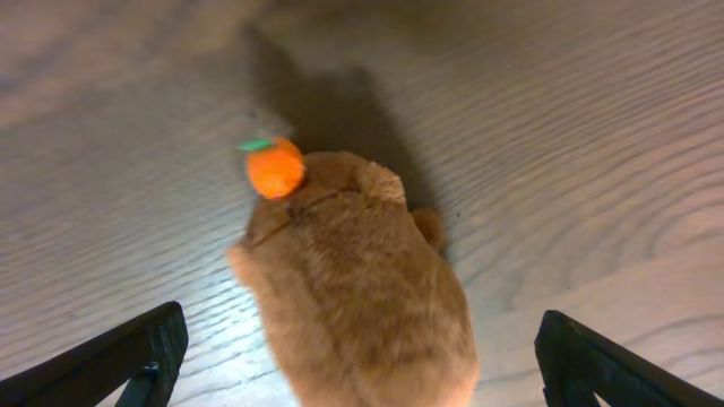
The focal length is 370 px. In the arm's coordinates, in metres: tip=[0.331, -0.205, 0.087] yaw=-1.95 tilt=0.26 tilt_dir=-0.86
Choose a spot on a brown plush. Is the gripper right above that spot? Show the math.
Brown plush: pixel (341, 266)
Spot straight below the gripper: (349, 294)
Gap right in the image: about -0.003 m
Gap up in the image: about 0.007 m
Image right, in the arm's axes = (cos(yaw), sin(yaw)) = (cos(-1.95), sin(-1.95)) = (-0.370, -0.929)
Image up, in the arm's axes = (-sin(yaw), cos(yaw)) = (0.929, -0.370)
Move = gap right * image right + gap up * image up = -0.003 * (-0.370, -0.929) + 0.007 * (0.929, -0.370) = (0.008, 0.000) m
New position = tip + move = (0.331, -0.205) + (0.008, 0.000) = (0.339, -0.205) m
Length of the move = sqrt(0.008^2 + 0.000^2) = 0.008 m
Lined up (within 0.02 m)? 0.008 < 0.02, so yes
